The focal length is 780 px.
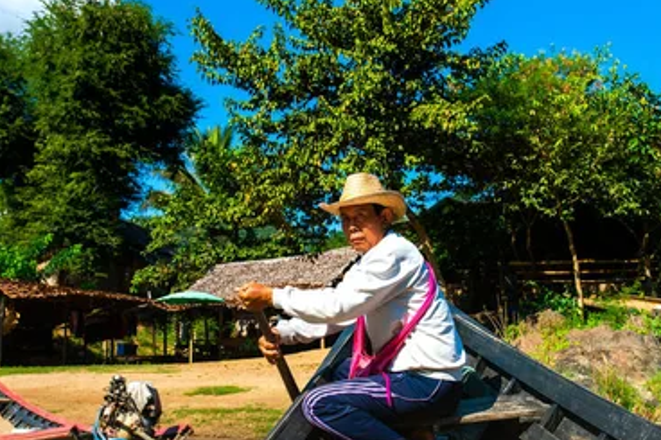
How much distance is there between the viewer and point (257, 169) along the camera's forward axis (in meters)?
17.5

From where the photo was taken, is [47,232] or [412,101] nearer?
[412,101]

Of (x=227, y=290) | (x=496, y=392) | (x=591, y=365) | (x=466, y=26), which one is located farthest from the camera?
(x=227, y=290)

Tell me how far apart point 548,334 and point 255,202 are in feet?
22.9

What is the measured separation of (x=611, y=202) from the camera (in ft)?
57.3

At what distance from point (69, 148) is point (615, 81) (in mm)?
20193

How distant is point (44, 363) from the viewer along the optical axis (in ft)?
85.5

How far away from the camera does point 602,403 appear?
347 cm

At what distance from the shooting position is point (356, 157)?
16.0 meters

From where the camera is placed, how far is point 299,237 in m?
19.4

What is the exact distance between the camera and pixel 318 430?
12.3 ft

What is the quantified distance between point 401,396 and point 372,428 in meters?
0.20

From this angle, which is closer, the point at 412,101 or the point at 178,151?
the point at 412,101

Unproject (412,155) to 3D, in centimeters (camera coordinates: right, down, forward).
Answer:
(171, -134, 1615)

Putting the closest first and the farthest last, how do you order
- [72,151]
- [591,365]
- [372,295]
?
[372,295], [591,365], [72,151]

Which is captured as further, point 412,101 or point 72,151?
point 72,151

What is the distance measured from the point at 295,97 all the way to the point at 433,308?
46.7 ft

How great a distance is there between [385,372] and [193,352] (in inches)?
913

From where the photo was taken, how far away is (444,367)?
3.62 metres

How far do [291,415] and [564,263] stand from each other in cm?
1703

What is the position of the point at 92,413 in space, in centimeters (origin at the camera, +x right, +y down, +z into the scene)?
(-394, 324, 1323)

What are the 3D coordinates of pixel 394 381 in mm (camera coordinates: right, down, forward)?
(300, 760, 3607)

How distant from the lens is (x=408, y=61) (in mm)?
16635
